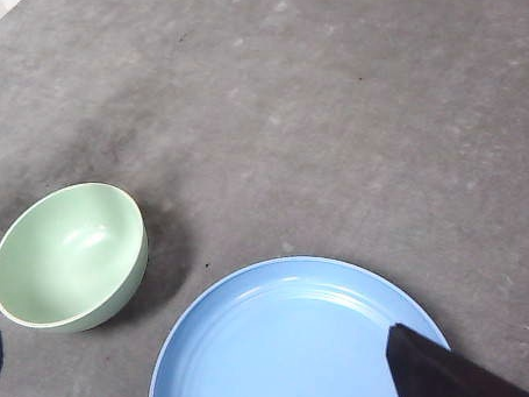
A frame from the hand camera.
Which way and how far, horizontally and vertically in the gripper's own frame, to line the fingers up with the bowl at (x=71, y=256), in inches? 4.5 inches to the left; 5.4 inches down
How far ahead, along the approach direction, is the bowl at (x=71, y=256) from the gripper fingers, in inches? about 13.1 inches
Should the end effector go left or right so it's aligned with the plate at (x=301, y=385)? right
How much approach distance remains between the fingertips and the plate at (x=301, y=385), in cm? about 18.9 centimetres
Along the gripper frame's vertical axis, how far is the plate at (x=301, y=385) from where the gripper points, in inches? 6.6 inches down
